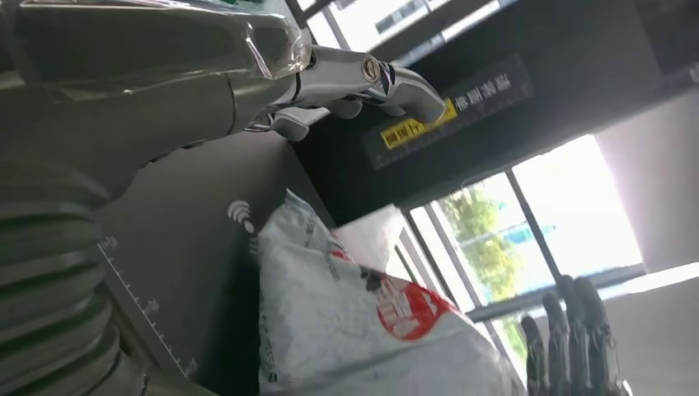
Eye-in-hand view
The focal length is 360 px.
Next: the surface at (125, 335) or the surface at (316, 131), which is closer to the camera?
(A) the surface at (316, 131)
(B) the surface at (125, 335)
B
